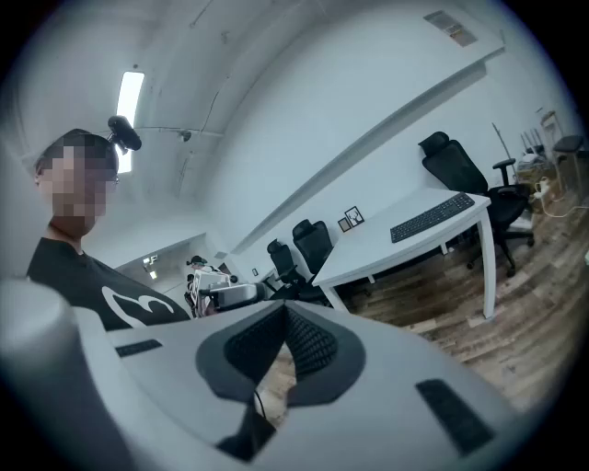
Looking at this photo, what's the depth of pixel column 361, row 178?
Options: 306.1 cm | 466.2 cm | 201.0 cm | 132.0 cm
132.0 cm
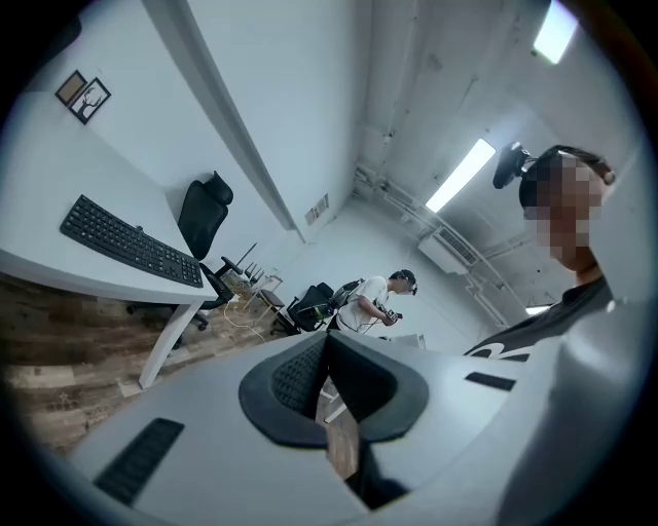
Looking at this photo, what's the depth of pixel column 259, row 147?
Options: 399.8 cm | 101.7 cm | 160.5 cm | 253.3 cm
101.7 cm
